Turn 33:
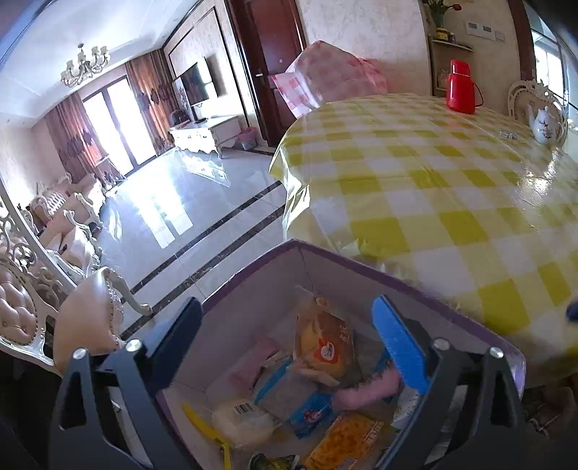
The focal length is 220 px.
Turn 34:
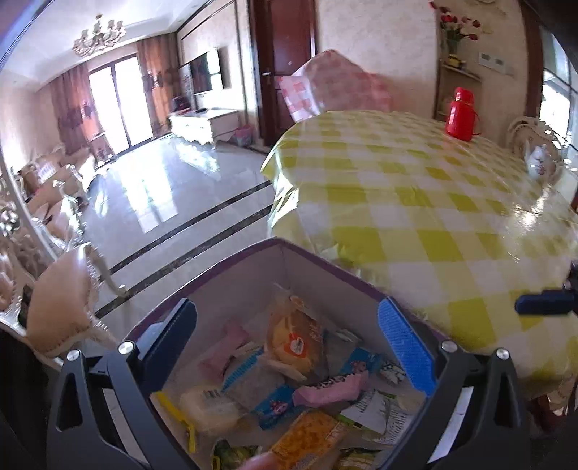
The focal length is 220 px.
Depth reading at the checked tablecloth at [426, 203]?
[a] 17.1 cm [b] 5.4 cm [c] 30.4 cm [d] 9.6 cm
[c] 30.4 cm
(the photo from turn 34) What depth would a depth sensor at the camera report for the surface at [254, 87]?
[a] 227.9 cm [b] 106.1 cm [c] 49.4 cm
[a] 227.9 cm
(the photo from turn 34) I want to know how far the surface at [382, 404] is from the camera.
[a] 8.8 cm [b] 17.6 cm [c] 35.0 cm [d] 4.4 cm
[b] 17.6 cm
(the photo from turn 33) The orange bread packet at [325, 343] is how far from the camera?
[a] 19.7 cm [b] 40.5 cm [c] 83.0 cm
[a] 19.7 cm
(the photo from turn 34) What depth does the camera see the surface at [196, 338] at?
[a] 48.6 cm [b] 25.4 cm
[b] 25.4 cm
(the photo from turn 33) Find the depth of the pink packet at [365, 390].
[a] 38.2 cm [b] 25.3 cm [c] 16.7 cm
[c] 16.7 cm
